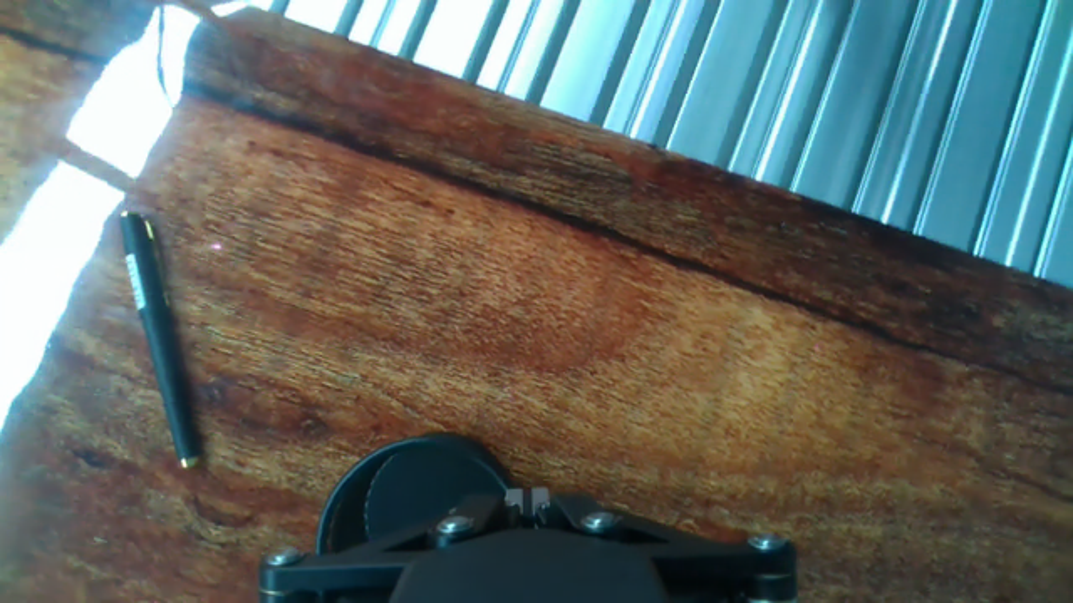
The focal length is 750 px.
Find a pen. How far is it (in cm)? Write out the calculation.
Position in the image: (139, 243)
Endpoints: (131, 213), (189, 466)
Size in pixels = √((189 - 131)² + (466 - 213)²) = 260 px
True size ≈ 14.1 cm
Distance = focal length · true size / size in pixels = 750 · 14.1 / 260 = 40.7 cm
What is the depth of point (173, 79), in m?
0.436
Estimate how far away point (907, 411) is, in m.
0.438
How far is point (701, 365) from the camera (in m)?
0.434
